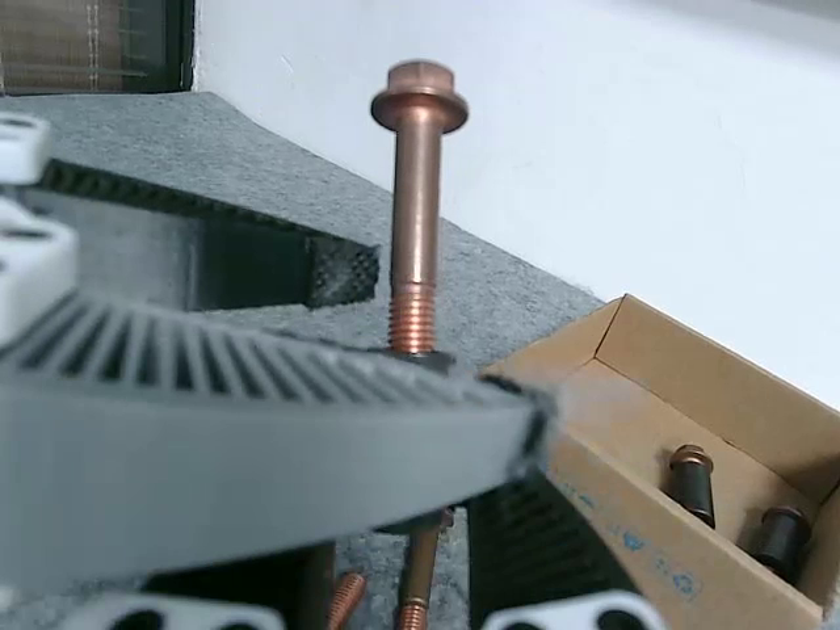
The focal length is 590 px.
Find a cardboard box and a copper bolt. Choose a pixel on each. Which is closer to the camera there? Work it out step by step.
Cardboard box: pixel (646, 386), depth ~ 37.1 cm
Copper bolt: pixel (418, 105), depth ~ 10.7 cm
Comparison: 10.7 < 37.1
Closer: copper bolt
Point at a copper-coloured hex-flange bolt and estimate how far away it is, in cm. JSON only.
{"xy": [689, 484], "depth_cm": 28.3}
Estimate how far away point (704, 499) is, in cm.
27.4
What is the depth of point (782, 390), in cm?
32.0
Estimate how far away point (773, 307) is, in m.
0.407
